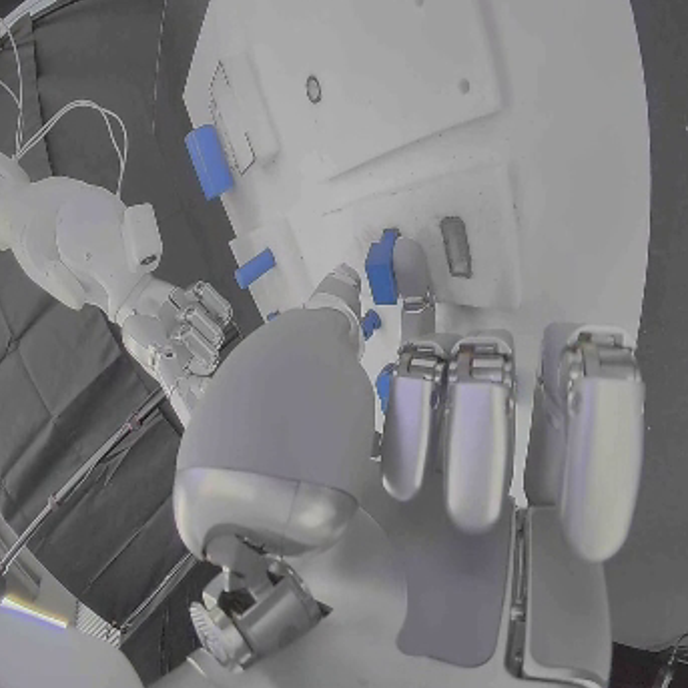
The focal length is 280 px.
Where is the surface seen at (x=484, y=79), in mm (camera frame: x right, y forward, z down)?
(47, 66, -71)

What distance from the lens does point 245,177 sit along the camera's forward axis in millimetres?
239

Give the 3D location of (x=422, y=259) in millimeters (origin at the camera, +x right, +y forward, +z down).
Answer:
(36, 121, -31)

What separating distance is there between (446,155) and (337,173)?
0.06m

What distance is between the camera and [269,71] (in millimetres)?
140

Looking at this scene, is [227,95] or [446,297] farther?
[227,95]

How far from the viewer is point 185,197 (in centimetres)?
50.8

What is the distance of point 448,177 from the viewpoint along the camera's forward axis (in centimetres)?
9.8

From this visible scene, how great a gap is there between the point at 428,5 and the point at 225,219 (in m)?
0.38

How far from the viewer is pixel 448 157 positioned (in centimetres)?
9.9

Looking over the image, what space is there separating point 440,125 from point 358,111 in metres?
0.04

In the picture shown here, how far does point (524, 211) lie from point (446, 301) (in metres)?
0.06

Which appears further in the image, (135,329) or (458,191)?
(135,329)

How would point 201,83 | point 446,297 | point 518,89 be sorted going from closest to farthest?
point 518,89 < point 446,297 < point 201,83

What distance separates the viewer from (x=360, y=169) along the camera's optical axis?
137 millimetres

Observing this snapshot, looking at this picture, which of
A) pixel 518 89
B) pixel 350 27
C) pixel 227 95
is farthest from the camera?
pixel 227 95

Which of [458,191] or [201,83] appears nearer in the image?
[458,191]

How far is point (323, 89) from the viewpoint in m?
0.12

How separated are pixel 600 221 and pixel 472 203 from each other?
0.169 feet

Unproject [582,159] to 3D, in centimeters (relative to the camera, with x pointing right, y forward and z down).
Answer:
(8.0, 6.1, -4.8)

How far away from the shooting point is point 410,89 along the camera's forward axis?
87 millimetres

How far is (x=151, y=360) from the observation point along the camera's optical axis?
0.21 m

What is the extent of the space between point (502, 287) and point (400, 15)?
0.10m
